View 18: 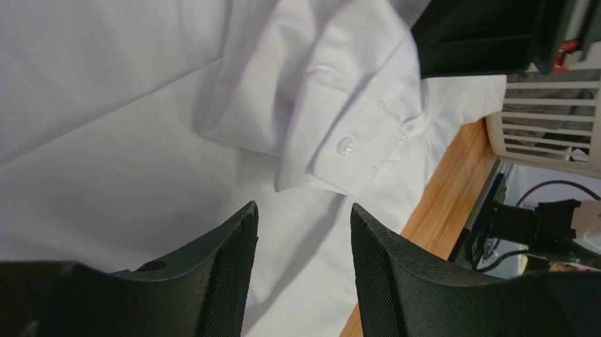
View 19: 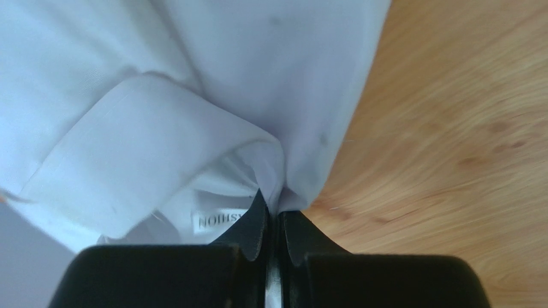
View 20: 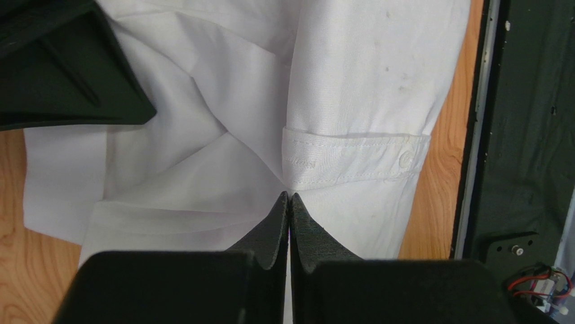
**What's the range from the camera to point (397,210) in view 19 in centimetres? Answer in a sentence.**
The photo places point (397,210) in view 19 at a depth of 15.7 centimeters.

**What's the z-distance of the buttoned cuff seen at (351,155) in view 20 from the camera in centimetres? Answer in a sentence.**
The distance from the camera to the buttoned cuff seen at (351,155) in view 20 is 16.1 centimeters.

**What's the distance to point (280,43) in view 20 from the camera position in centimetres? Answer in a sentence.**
Relative to the camera, point (280,43) in view 20 sits at a depth of 19.1 centimeters.

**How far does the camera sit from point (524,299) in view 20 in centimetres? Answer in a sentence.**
By my estimate, point (524,299) in view 20 is 31.2 centimeters from the camera.

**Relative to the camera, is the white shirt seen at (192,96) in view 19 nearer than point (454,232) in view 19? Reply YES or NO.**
YES.

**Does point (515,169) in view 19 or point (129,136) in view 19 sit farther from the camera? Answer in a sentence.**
Between point (515,169) in view 19 and point (129,136) in view 19, the one lying at greater depth is point (129,136) in view 19.

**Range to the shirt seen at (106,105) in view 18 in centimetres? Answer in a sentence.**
In camera coordinates, the shirt seen at (106,105) in view 18 has a depth of 11.6 centimeters.

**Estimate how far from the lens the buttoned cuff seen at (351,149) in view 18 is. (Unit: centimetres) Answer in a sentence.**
The z-distance from the camera to the buttoned cuff seen at (351,149) in view 18 is 15.8 centimeters.

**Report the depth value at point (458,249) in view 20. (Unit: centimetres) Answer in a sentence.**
Along the camera's viewing axis, point (458,249) in view 20 is 30.5 centimeters out.

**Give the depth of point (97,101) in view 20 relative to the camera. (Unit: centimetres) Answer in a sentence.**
Relative to the camera, point (97,101) in view 20 sits at a depth of 14.8 centimeters.

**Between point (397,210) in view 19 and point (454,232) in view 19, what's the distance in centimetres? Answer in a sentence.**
distance from point (397,210) in view 19 to point (454,232) in view 19 is roughly 3.6 centimeters

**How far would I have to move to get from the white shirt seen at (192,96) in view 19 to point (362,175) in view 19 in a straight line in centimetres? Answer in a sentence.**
The distance from the white shirt seen at (192,96) in view 19 to point (362,175) in view 19 is 9.2 centimeters.

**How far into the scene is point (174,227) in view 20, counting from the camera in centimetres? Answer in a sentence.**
Point (174,227) in view 20 lies at roughly 21.2 centimeters from the camera.

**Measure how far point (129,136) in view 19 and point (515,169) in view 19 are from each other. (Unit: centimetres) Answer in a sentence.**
The straight-line distance between point (129,136) in view 19 and point (515,169) in view 19 is 18.1 centimeters.

